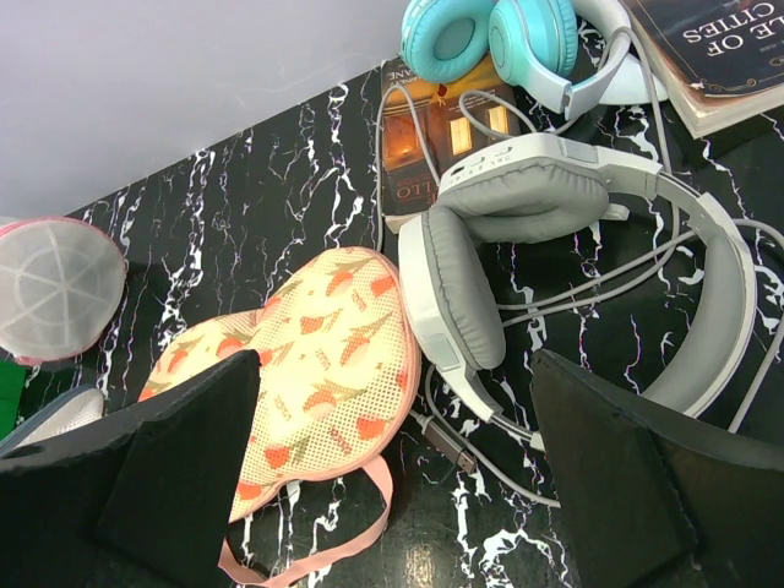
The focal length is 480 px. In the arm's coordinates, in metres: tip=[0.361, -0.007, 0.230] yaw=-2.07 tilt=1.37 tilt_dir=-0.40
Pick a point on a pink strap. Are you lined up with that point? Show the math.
Pink strap: at (376, 468)
Spot straight below the gripper: (535, 458)
Gap right in the picture: about -0.110 m
Gap up in the picture: about -0.002 m
Picture right, in the arm's axes = (cos(yaw), sin(yaw)) = (cos(-2.07), sin(-2.07)) = (-0.479, -0.878)
Picture up, in the arm's axes = (-sin(yaw), cos(yaw)) = (0.878, -0.479)
Move = gap right * picture right + gap up * picture up = -0.110 * (-0.479, -0.878) + (-0.002) * (0.878, -0.479) = (0.051, 0.098) m
Target = tip + move = (0.361, -0.007) + (0.051, 0.098) = (0.412, 0.091) m
Length of the move = sqrt(0.051^2 + 0.098^2) = 0.110 m
Lined up (within 0.02 m)? 0.110 >= 0.02, so no
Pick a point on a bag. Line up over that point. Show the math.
Bag: at (333, 339)
Spot straight below the gripper: (535, 458)
Gap right in the picture: about -0.132 m
Gap up in the picture: about 0.091 m
Picture right, in the arm's axes = (cos(yaw), sin(yaw)) = (cos(-2.07), sin(-2.07)) = (-0.479, -0.878)
Picture up, in the arm's axes = (-sin(yaw), cos(yaw)) = (0.878, -0.479)
Move = gap right * picture right + gap up * picture up = -0.132 * (-0.479, -0.878) + 0.091 * (0.878, -0.479) = (0.143, 0.072) m
Target = tip + move = (0.361, -0.007) + (0.143, 0.072) = (0.504, 0.065) m
Length of the move = sqrt(0.143^2 + 0.072^2) = 0.160 m
Lined up to begin with (within 0.02 m)? 0.160 >= 0.02, so no
